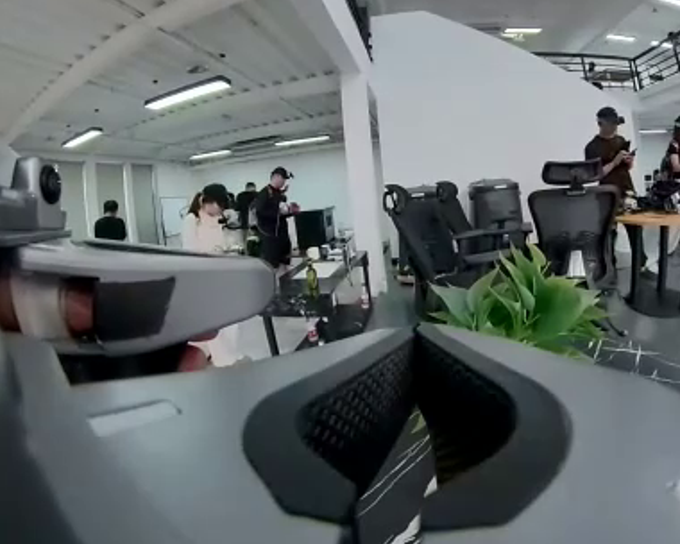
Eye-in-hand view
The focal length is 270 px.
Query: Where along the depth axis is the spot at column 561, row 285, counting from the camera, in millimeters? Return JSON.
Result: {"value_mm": 265}
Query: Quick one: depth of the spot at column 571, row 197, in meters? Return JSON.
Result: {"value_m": 1.042}
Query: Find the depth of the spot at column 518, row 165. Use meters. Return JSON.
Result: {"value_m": 2.809}
